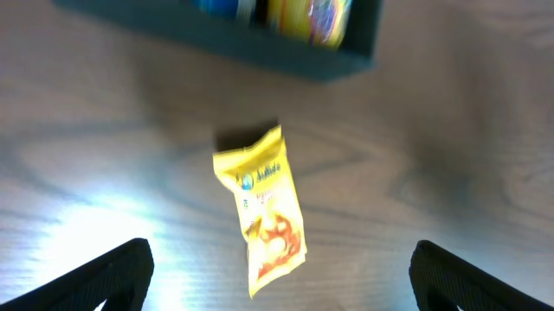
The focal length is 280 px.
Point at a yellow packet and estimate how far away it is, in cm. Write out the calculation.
Position in the image: (251, 168)
Edge pixels: (240, 218), (297, 202)
Size in the image = √((297 - 240)² + (218 - 202)²) = 59 px
True size ≈ 4.9 cm
Depth = focal length × true size / size in the image = 280 × 4.9 / 59 = 23.3 cm
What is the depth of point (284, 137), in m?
0.25
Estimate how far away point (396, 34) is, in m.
0.29
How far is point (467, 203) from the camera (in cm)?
34.1
